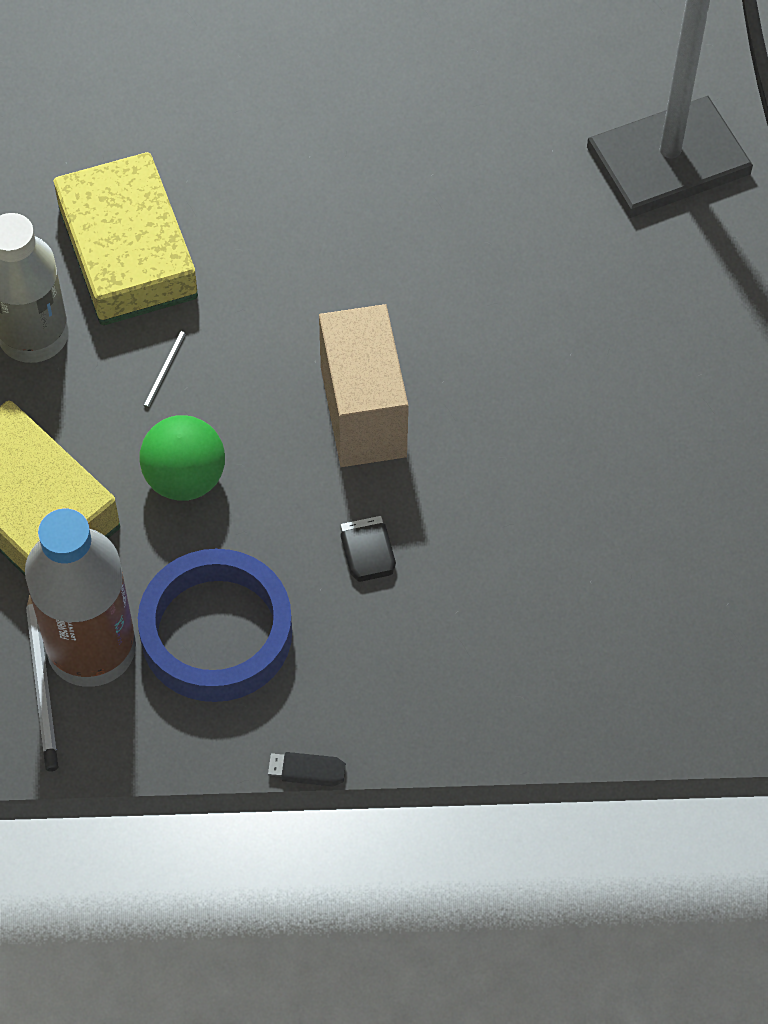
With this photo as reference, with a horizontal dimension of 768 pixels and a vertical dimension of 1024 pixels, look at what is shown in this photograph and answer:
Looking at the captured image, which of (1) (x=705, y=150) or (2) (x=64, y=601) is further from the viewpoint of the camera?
(1) (x=705, y=150)

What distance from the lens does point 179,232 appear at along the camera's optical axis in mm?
1619

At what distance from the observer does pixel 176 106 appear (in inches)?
67.56

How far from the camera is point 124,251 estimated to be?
5.281 feet

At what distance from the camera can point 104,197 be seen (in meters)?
1.632

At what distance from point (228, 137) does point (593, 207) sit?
10.75 inches

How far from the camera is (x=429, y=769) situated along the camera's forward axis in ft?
4.790

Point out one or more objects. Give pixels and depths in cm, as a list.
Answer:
- bottle [29,294]: 153.6 cm

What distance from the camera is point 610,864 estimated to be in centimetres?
228.5

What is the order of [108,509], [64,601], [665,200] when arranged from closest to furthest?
[64,601], [108,509], [665,200]

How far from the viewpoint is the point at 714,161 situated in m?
1.676

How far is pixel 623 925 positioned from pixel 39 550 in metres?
1.045

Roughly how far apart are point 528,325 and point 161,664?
36.7 centimetres

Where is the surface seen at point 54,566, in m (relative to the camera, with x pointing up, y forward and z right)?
(-0.032, 1.375, -0.196)

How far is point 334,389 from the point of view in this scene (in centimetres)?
151.7

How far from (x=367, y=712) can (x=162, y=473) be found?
20.7cm

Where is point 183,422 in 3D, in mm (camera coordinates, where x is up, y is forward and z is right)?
(59, 1520, -132)

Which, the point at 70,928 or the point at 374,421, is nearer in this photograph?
the point at 374,421
